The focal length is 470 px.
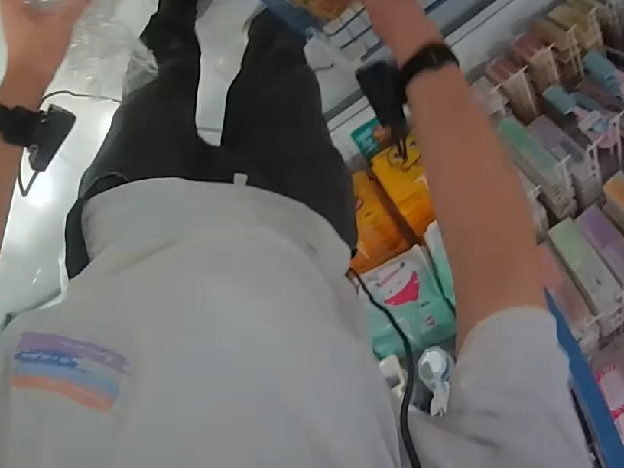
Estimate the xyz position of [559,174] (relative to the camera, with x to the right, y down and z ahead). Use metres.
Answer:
(0.613, -0.111, 1.033)

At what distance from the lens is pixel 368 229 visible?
1312 millimetres

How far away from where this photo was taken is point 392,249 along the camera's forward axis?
1357 mm

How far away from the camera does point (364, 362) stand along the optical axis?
0.313 m

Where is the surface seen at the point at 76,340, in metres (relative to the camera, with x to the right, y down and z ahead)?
(-0.136, 0.069, 0.254)

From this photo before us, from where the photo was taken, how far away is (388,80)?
466 millimetres

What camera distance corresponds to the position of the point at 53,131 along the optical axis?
41.7 cm

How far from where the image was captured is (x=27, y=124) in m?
0.393

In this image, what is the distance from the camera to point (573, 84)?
1.285 metres

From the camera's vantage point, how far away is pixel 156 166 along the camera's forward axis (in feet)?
2.070

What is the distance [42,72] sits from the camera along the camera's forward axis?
371 mm

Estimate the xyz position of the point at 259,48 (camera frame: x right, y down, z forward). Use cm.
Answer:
(-10.8, -40.5, 97.0)
